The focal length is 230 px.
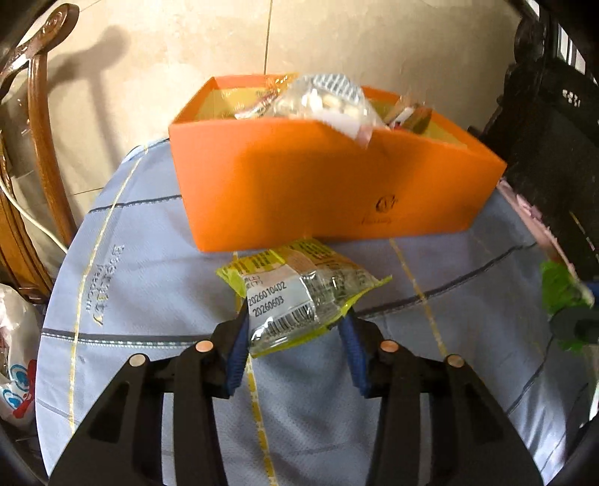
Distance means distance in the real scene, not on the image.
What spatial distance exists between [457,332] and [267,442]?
0.513 ft

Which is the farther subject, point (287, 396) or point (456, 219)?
point (456, 219)

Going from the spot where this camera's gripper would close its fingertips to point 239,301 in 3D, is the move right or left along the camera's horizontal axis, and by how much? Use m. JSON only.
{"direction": "left", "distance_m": 0.037}

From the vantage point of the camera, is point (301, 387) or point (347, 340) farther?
point (301, 387)

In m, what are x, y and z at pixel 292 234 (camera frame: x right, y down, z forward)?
(-0.002, -0.009, 0.167)

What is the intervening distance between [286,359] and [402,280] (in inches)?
4.26

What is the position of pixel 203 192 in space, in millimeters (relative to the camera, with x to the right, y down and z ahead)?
(-54, -31, 123)

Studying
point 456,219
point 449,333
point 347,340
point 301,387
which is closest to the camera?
point 347,340

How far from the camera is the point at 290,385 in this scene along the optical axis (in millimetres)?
113

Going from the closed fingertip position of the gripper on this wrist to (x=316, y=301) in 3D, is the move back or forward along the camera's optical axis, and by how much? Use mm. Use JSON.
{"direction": "back", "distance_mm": 30}

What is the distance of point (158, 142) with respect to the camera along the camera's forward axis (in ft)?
0.906

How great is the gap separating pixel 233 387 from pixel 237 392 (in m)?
0.048

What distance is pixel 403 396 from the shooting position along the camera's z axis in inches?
2.02

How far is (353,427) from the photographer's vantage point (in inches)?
3.84

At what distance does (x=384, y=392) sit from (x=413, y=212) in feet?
0.501

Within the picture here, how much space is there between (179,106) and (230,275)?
0.314 metres

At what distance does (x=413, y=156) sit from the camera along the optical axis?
0.420 feet

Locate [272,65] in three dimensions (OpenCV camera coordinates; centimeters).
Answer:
(-3.5, -26.4, 25.9)

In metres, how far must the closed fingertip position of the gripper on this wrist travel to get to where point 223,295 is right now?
0.050

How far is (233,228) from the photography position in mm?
150

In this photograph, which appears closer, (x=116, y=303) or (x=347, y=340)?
(x=347, y=340)

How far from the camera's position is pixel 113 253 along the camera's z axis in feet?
0.498

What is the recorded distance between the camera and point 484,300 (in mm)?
162

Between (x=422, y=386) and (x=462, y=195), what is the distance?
182 millimetres

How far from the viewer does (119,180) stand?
217 mm

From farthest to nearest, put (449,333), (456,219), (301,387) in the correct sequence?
(456,219)
(449,333)
(301,387)

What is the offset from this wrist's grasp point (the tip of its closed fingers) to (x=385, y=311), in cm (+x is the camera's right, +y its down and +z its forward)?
(6.3, 1.1, 1.9)
